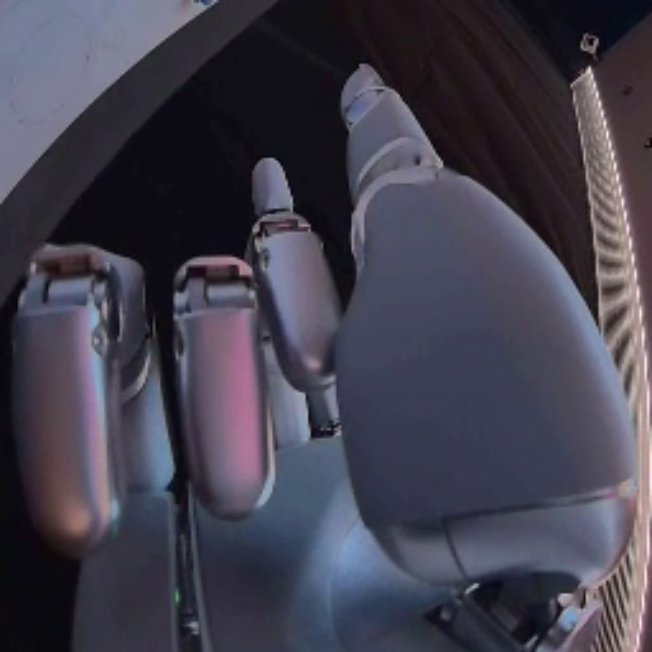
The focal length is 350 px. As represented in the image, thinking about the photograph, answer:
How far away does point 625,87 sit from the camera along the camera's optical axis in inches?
66.79

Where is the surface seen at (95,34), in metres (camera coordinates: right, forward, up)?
(-0.157, 0.161, 0.140)

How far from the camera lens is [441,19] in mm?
1124

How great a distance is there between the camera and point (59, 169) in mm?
227

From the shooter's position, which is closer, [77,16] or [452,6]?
[77,16]

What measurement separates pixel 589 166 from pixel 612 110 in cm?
54.6

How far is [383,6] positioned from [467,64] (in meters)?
0.456

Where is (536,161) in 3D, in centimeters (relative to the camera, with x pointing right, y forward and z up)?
(95.0, 128.0, 56.3)

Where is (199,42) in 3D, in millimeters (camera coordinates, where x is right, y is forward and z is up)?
(-150, 317, 247)

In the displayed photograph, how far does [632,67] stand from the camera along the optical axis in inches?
64.79

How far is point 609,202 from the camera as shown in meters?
1.554

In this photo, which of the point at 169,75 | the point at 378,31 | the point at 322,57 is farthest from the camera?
the point at 378,31

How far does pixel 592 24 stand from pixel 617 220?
176.7 cm

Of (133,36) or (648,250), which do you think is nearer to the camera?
(133,36)

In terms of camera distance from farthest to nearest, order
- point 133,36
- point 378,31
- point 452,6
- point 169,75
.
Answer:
1. point 452,6
2. point 378,31
3. point 169,75
4. point 133,36

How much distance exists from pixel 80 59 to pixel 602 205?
2.353 metres

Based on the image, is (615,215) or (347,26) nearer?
(347,26)

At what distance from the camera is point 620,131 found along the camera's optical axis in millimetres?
1657

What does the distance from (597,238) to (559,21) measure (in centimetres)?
179.5

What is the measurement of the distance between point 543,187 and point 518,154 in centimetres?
20.4

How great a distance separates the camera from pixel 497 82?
126.3cm

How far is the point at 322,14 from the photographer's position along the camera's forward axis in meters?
0.733

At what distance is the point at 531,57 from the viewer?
1.744 meters
